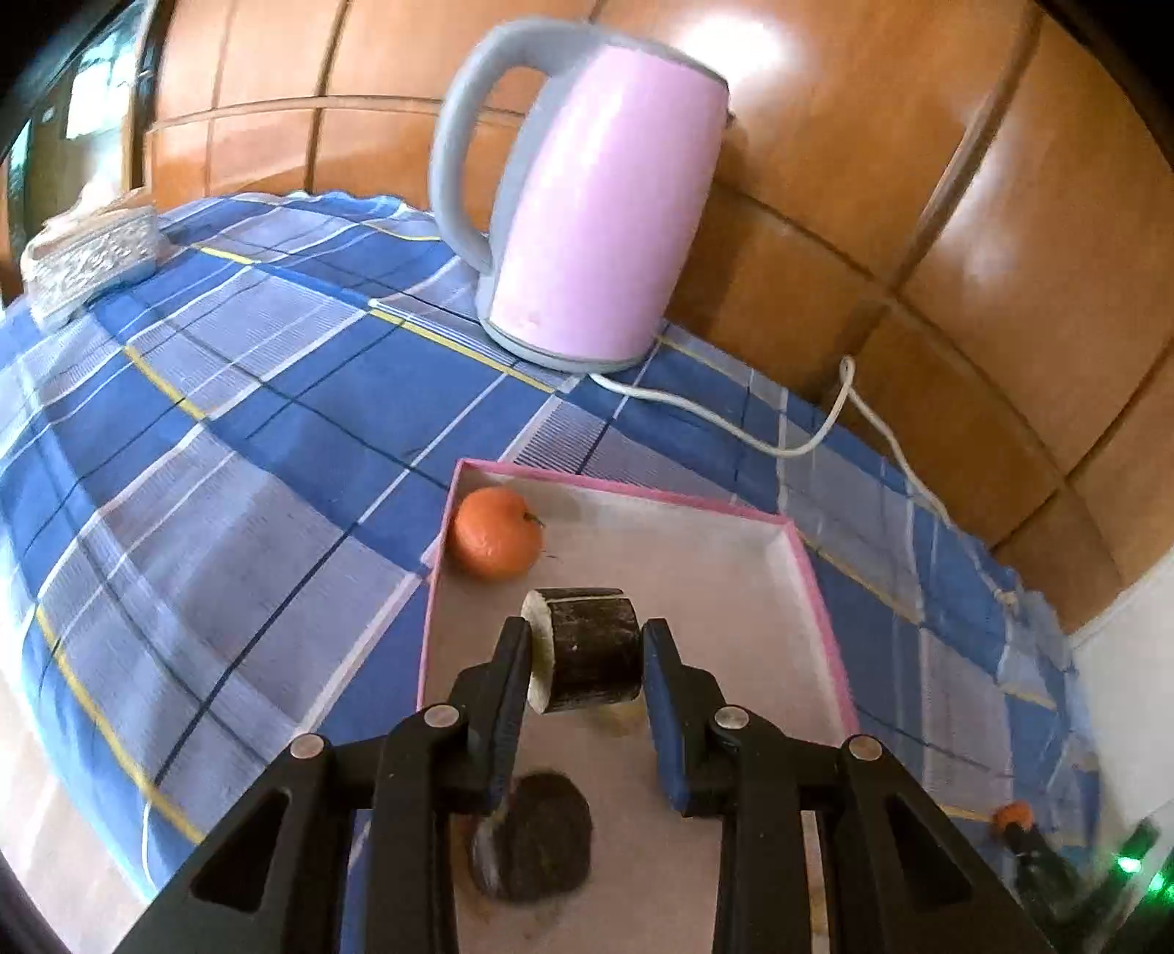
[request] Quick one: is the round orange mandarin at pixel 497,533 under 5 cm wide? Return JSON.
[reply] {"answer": true}
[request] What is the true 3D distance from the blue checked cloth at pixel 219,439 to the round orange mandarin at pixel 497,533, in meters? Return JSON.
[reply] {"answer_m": 0.182}
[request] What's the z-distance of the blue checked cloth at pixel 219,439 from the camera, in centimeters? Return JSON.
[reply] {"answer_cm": 19.4}
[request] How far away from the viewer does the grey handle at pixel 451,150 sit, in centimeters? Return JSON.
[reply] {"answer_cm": 19.5}
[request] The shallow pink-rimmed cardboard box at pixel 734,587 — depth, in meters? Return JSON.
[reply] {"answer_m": 0.238}
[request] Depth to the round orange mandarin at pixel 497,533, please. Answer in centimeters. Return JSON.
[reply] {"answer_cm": 17.5}
